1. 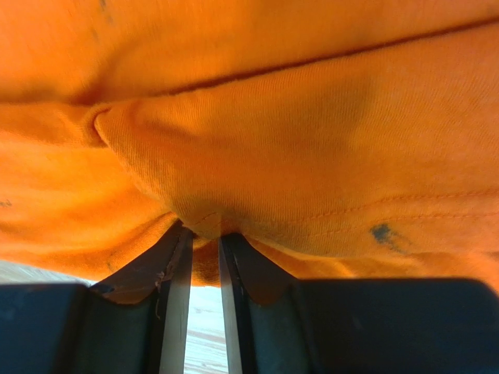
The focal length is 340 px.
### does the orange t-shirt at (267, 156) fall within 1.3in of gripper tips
No

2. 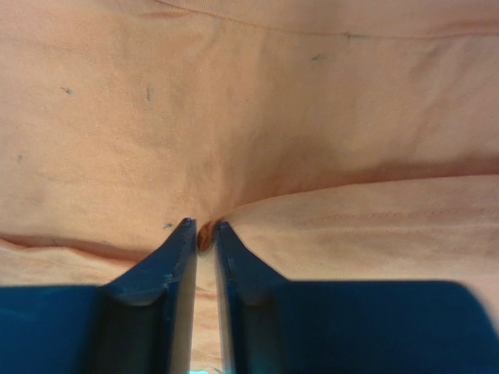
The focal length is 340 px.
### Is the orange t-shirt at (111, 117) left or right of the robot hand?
Left

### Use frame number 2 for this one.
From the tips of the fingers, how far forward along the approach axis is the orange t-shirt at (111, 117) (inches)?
2.0in

